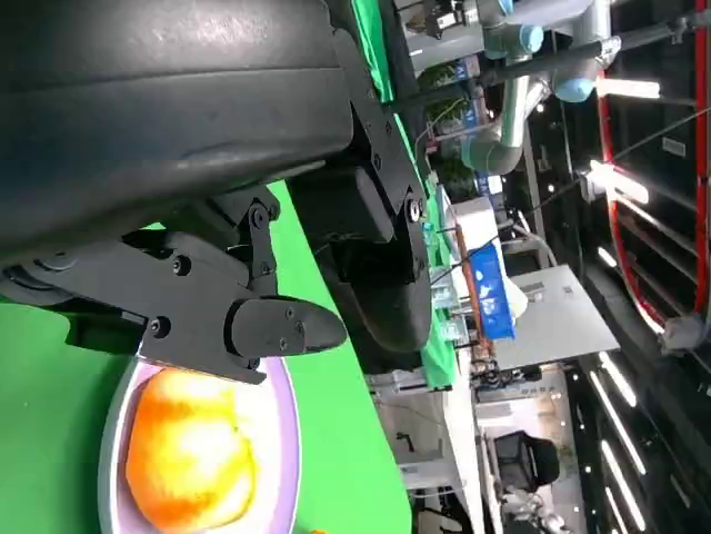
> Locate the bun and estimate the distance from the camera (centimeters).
column 188, row 455, 22 cm
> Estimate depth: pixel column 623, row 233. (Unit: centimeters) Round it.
About 555 cm.
